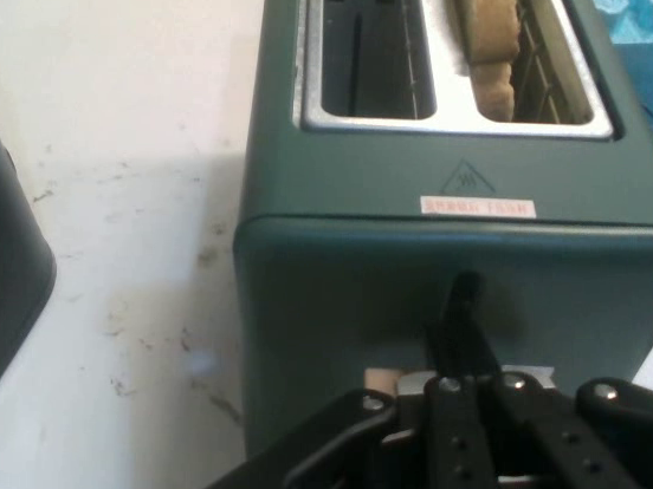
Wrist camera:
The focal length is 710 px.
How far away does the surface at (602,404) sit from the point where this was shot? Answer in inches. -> approx. 5.3 inches
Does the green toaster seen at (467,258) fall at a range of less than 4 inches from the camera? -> no
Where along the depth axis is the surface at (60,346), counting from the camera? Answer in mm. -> approx. 342 millimetres
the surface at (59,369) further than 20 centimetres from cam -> yes
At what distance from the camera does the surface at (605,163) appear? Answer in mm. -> approx. 202 millimetres
